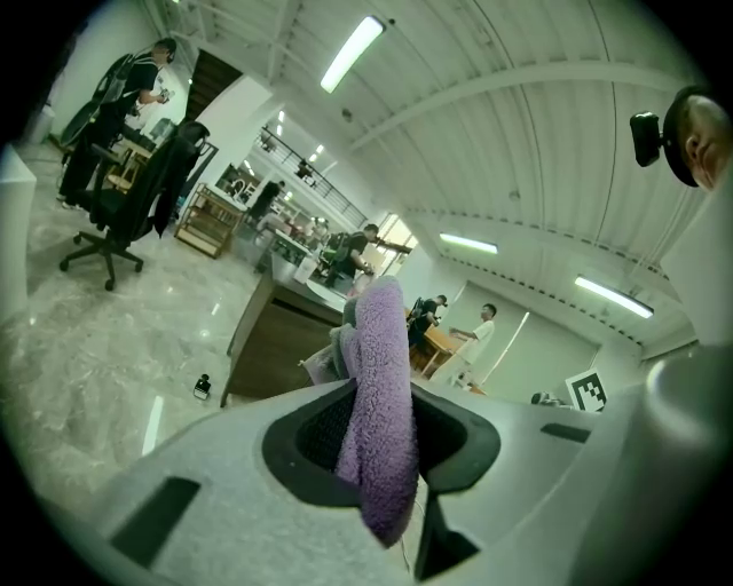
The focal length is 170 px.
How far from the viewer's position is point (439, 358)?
3574 mm

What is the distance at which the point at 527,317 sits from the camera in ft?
10.622

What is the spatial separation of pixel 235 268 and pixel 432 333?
12.615 feet

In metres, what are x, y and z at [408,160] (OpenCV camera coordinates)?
(0.576, -2.154, 2.381)

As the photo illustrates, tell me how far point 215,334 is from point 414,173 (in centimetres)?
341.2

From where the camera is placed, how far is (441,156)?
1906 millimetres

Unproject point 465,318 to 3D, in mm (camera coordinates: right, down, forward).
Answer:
(2441, 673, 4224)

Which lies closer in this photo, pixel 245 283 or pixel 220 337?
pixel 220 337

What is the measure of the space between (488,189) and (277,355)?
9.475 feet

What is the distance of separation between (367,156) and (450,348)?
171.82 inches

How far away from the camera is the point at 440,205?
298.8 cm

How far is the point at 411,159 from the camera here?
231.1 cm

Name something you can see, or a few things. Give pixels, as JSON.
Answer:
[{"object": "cloth", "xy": [380, 395]}]

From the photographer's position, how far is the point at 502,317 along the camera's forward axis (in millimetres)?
3639

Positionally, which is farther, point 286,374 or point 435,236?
point 435,236

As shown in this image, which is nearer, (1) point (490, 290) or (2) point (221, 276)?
(2) point (221, 276)

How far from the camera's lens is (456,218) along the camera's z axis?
2928 mm

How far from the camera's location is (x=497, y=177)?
1.627 meters
